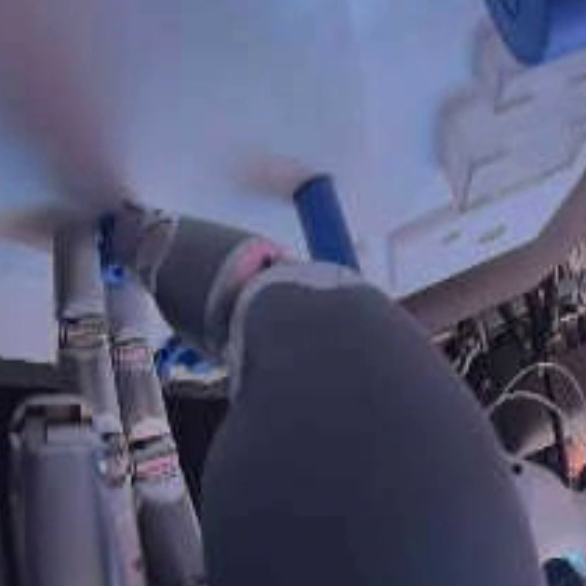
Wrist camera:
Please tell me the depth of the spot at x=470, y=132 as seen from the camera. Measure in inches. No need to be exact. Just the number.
6

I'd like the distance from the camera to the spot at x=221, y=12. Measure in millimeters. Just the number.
83

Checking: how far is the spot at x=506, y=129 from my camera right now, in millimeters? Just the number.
144

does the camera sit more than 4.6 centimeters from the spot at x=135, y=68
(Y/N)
Y

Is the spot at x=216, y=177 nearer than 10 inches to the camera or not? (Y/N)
Y

